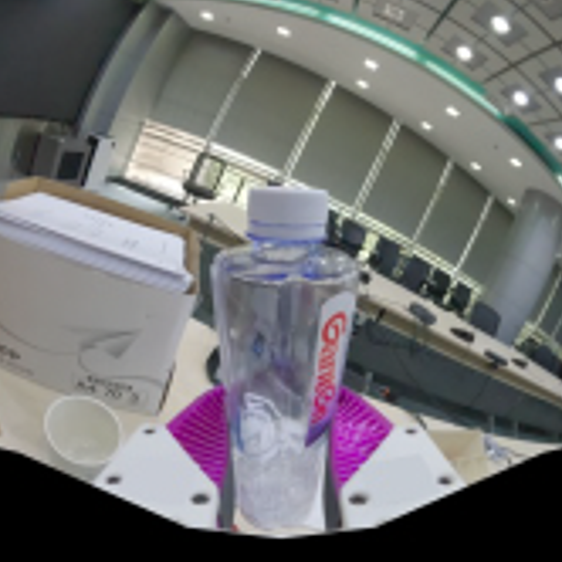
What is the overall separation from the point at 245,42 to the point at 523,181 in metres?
5.111

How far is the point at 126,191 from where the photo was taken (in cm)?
394.9

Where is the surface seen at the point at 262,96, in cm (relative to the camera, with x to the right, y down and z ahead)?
(-31.4, -303.2, 419.0)

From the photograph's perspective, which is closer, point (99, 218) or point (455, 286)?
point (99, 218)

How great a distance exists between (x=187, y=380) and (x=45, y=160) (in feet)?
11.976

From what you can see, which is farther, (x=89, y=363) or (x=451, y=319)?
(x=451, y=319)

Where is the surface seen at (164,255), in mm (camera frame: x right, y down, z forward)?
(-161, -34, 385)

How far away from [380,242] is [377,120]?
7.179 ft

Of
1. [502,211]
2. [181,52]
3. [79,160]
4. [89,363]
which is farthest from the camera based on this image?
[502,211]

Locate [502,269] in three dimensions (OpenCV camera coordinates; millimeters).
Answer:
(3439, -145, 3625)

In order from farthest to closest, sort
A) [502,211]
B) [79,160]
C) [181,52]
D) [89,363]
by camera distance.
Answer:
[502,211], [181,52], [79,160], [89,363]

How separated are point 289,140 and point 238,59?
1.746m

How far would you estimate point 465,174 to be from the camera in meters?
4.849

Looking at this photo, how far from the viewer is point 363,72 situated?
127.62 inches

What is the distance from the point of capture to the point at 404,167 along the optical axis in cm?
477.3

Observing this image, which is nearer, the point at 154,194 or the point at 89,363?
the point at 89,363

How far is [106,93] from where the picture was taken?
2942 mm

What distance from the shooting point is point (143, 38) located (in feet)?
9.198

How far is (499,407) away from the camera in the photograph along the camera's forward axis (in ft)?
7.803

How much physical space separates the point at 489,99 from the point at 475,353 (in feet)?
9.038

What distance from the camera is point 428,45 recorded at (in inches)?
74.94

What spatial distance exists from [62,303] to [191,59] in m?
5.365

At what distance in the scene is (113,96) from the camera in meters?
3.071
